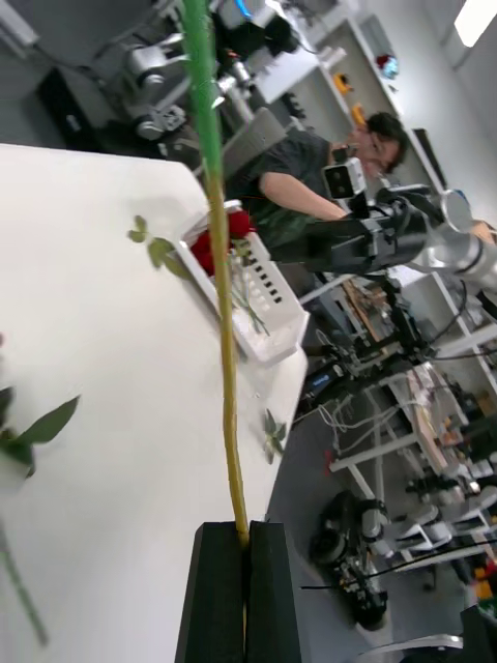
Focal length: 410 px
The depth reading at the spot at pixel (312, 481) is 265.8 centimeters.
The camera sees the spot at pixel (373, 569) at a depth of 235.2 centimeters.
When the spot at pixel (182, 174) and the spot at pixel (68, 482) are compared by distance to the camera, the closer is the spot at pixel (68, 482).
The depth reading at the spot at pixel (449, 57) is 465.2 centimeters.
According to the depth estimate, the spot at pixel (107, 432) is 50.6 centimeters from the camera.
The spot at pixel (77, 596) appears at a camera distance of 38.4 centimeters.
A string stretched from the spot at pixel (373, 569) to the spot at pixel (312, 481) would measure 59.7 centimeters.
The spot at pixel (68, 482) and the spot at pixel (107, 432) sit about 8.4 centimeters from each other.
